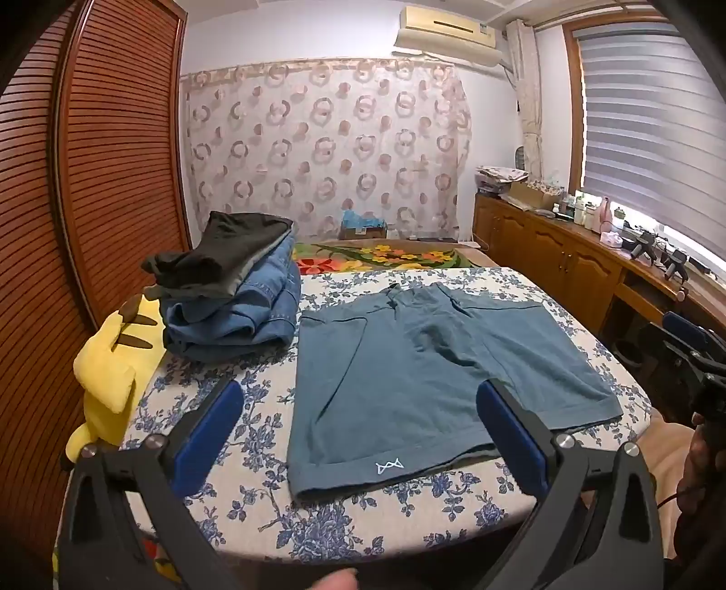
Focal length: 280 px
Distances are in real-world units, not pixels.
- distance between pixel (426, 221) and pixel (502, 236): 65cm
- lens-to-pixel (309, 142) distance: 184cm
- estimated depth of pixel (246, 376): 31cm
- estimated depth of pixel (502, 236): 190cm
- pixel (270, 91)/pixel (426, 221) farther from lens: pixel (426, 221)
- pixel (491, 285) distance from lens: 52cm
